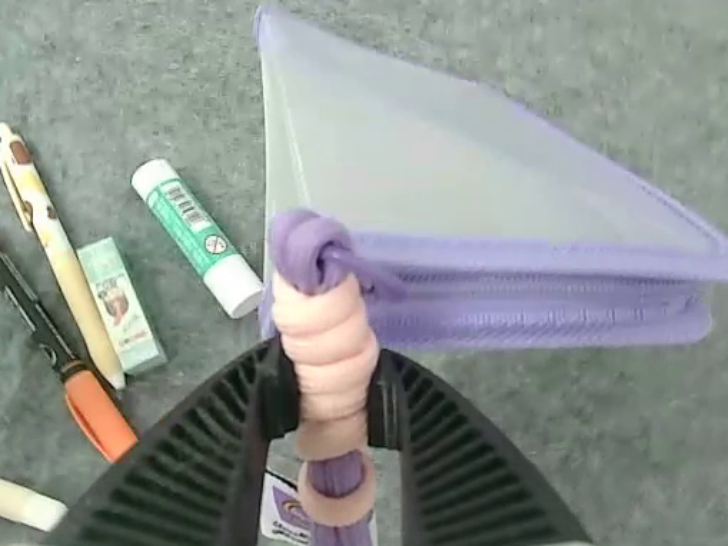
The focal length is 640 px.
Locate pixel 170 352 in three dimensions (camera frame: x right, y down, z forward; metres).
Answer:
(-0.084, 0.034, 0.283)

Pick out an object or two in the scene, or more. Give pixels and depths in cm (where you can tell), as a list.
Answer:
- orange marker (45, 335): 27.4 cm
- beige pen (50, 243): 28.9 cm
- translucent purple pouch (449, 185)

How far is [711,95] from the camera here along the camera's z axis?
0.347m

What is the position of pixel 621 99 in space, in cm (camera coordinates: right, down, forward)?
(13.8, -9.3, 34.3)

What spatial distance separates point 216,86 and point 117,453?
18.4cm

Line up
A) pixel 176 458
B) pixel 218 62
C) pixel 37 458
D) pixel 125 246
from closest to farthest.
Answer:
pixel 176 458 → pixel 37 458 → pixel 125 246 → pixel 218 62

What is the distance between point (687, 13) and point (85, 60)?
334 millimetres

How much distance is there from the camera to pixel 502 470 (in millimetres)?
92

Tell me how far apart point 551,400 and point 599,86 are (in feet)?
0.574

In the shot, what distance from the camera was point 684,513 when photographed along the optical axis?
0.269 meters

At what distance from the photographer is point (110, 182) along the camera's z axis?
0.311 m

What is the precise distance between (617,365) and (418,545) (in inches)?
9.22

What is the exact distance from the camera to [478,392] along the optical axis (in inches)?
11.15

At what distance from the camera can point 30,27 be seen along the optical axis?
1.118ft

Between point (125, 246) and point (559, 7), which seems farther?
point (559, 7)

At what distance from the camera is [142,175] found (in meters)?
0.294

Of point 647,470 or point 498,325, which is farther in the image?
point 647,470

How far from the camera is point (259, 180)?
31.5 centimetres
